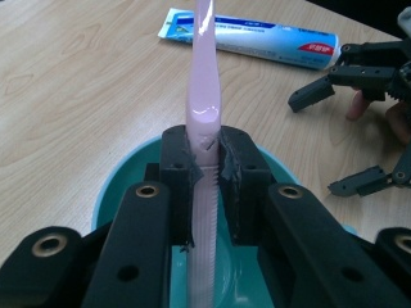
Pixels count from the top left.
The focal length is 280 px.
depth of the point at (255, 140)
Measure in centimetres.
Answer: The point at (255, 140) sits about 25.9 centimetres away.
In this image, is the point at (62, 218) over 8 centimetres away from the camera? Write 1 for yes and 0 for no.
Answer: 1
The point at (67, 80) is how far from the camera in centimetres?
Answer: I'd estimate 25.5 centimetres.
